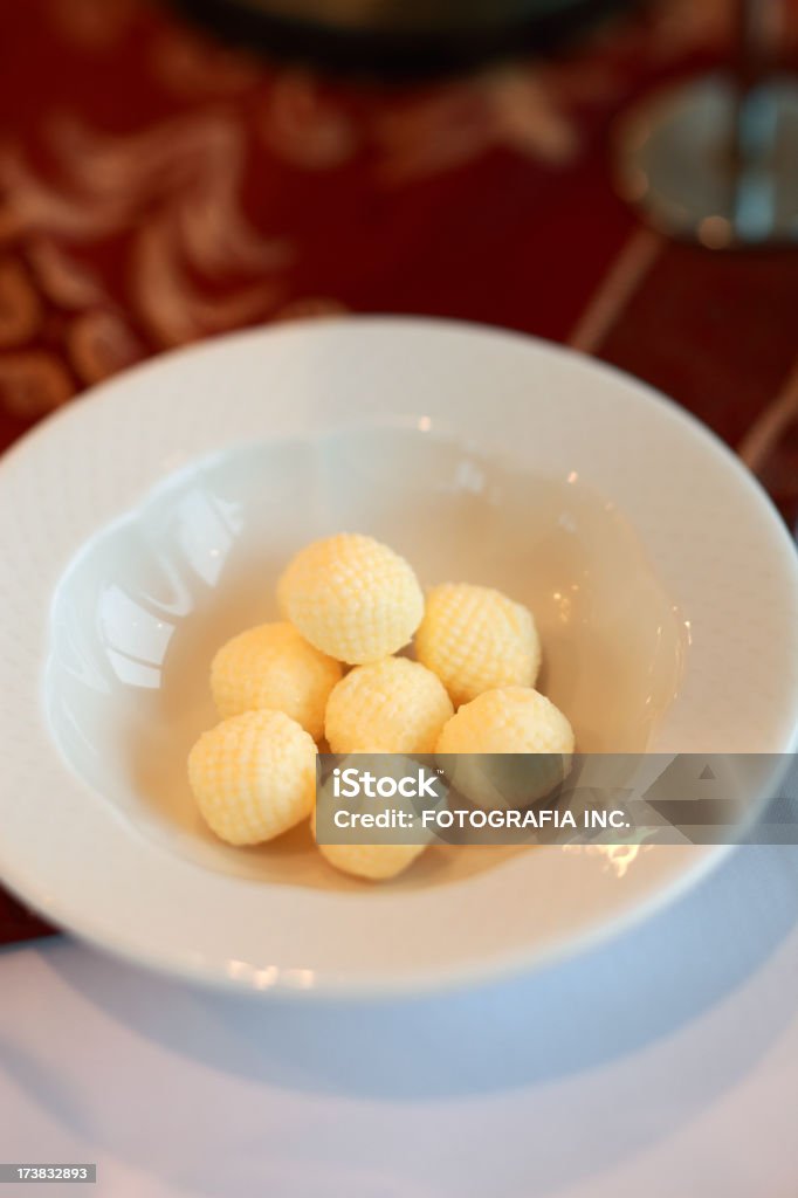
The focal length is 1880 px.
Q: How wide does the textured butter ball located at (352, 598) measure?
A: Approximately 24 mm.
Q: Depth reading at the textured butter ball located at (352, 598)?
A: Approximately 312 mm.
